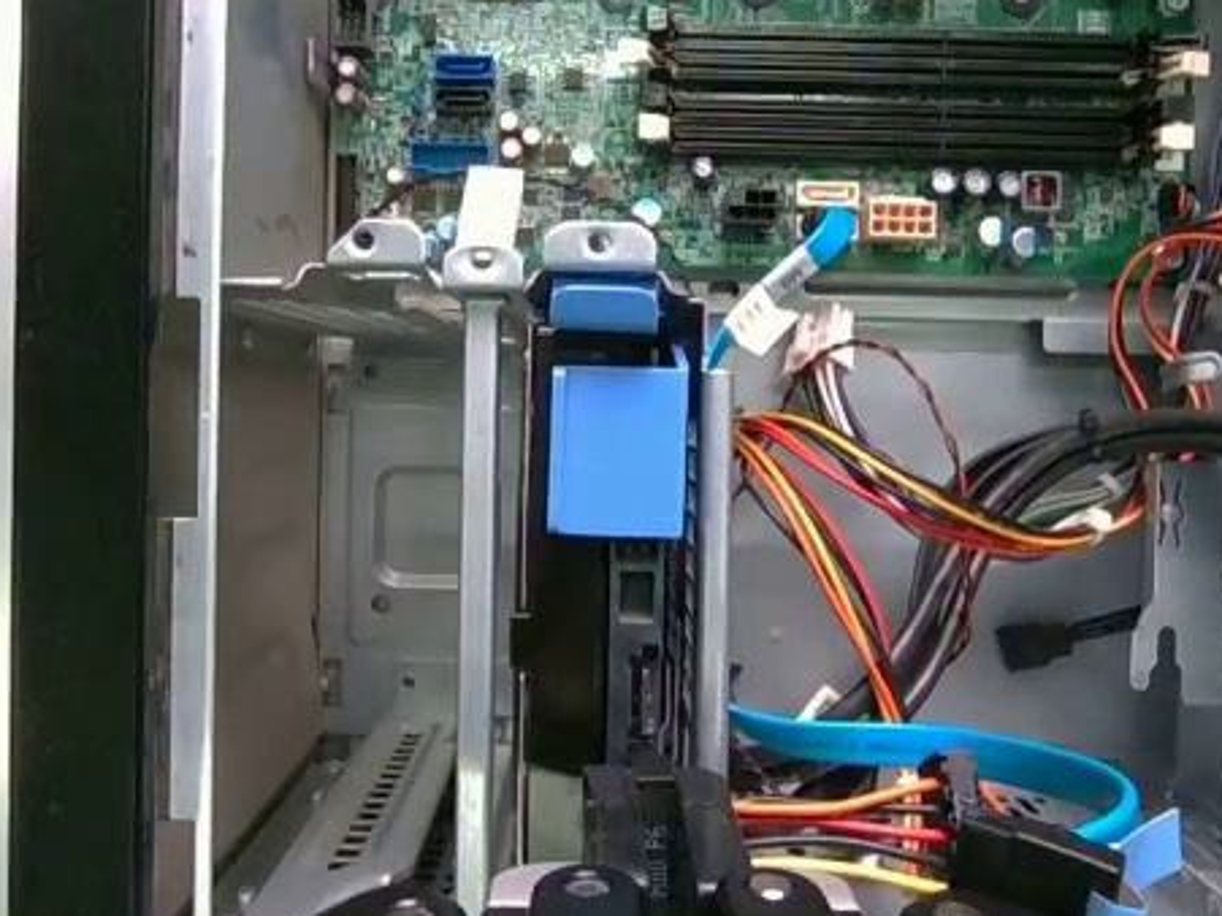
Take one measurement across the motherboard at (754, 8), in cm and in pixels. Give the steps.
Physical span ≈ 24.2 cm
Edge pixels: (337, 8), (1196, 8)
Apparent span = 1196 - 337 = 859 px
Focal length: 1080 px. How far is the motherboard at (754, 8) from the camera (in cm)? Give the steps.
Depth = focal length · physical span / apparent span = 1080 · 24.2 / 859 = 30.4 cm
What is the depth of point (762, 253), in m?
0.305
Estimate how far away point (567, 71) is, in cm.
30.2
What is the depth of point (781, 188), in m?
0.303
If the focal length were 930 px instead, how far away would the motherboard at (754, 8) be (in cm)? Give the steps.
Depth = focal length · physical span / apparent span = 930 · 24.2 / 859 = 26.2 cm
